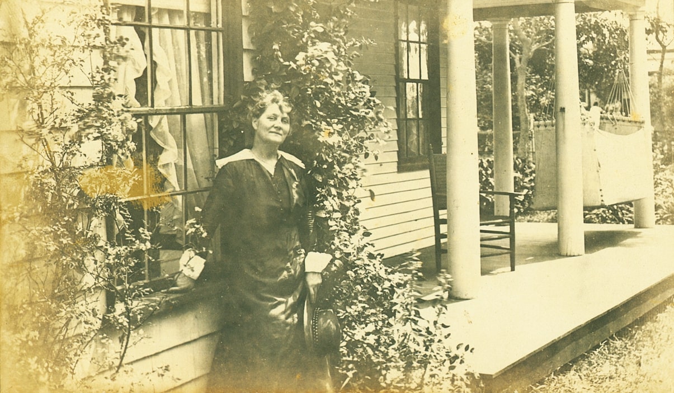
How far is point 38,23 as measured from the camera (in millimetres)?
3162

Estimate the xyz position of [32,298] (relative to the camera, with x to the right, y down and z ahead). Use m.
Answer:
(-1.37, 0.46, 3.21)

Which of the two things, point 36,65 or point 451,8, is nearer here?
point 36,65

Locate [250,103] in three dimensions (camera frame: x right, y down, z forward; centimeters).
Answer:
(-47, -51, 390)

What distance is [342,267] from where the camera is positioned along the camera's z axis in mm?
4234

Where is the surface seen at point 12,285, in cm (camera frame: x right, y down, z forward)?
(-145, 40, 317)

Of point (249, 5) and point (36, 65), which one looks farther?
point (249, 5)

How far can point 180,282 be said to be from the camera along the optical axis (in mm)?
3672

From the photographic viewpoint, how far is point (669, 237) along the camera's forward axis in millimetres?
7336

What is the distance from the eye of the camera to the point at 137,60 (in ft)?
11.3

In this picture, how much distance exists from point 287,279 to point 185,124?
39.9 inches

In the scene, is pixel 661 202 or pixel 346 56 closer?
pixel 346 56

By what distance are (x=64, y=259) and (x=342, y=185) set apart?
1679 millimetres

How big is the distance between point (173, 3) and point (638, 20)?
17.9 feet

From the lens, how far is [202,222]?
3.74 m

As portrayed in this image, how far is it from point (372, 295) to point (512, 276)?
2280 millimetres

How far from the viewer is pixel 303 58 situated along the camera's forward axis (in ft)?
13.3

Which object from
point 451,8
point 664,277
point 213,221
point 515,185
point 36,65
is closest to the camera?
point 36,65

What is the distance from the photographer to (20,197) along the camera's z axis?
10.5ft

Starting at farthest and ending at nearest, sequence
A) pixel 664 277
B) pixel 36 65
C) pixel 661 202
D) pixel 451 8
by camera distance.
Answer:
pixel 661 202 > pixel 664 277 > pixel 451 8 > pixel 36 65

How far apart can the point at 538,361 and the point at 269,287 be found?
1.82m

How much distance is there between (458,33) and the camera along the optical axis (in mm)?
5027

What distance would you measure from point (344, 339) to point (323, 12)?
1930 mm
